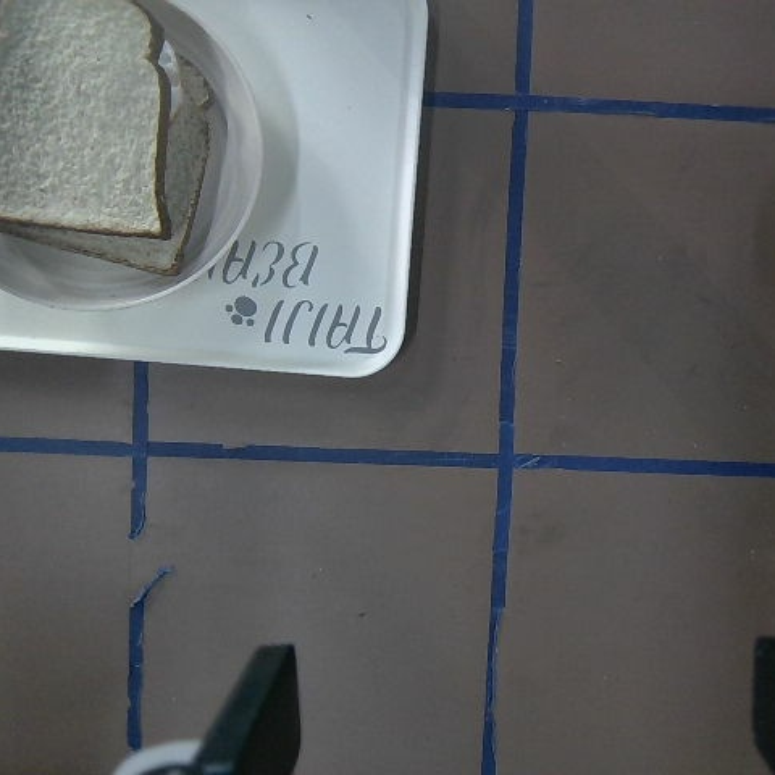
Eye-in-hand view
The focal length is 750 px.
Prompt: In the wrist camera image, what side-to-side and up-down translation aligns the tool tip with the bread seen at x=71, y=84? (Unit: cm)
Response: 23.6 cm left; 20.5 cm up

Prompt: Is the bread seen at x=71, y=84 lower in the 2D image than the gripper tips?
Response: no

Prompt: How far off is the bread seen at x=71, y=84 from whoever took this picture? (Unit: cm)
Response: around 42.2 cm

